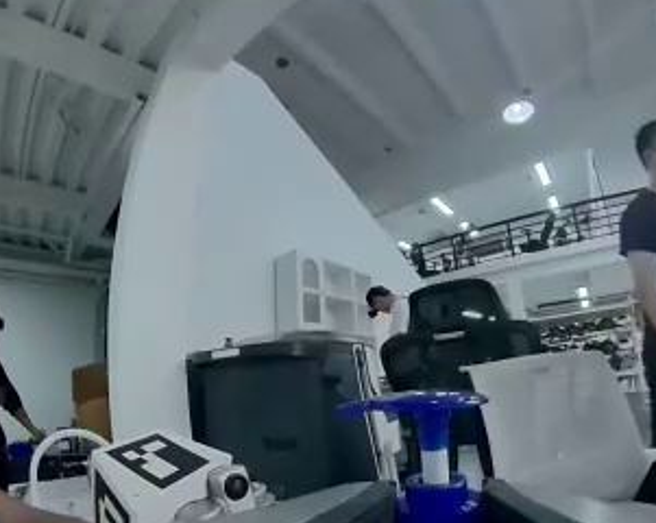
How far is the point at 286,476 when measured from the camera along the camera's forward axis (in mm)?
922

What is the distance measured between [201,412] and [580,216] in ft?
19.91

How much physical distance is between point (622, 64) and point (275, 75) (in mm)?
5543

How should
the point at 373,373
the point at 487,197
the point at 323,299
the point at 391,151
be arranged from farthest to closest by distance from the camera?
1. the point at 391,151
2. the point at 487,197
3. the point at 323,299
4. the point at 373,373

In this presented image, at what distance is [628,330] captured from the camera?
369.9 cm

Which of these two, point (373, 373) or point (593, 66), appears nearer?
point (373, 373)

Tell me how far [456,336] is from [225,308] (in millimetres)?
1846

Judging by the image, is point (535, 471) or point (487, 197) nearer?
point (535, 471)

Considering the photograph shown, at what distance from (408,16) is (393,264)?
3.66 meters

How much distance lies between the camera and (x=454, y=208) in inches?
247.39

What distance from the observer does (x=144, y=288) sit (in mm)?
1181

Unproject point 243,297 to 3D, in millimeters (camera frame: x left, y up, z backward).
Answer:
(625, -251, -2497)

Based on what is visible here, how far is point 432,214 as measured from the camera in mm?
6423

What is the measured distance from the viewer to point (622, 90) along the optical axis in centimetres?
402.8

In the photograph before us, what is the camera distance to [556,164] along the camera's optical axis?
497.9cm

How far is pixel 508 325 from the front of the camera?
0.82 metres

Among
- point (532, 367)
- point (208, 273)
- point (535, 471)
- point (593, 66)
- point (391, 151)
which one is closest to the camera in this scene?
point (535, 471)

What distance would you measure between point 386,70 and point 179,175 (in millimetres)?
4923

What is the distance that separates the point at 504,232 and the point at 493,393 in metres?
5.67

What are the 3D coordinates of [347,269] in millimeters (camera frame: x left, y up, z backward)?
(-176, -68, -3099)

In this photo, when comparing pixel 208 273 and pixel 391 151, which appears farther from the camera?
pixel 391 151

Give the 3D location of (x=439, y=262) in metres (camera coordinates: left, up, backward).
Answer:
(-2.098, 0.017, -6.113)

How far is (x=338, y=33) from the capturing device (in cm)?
472.0
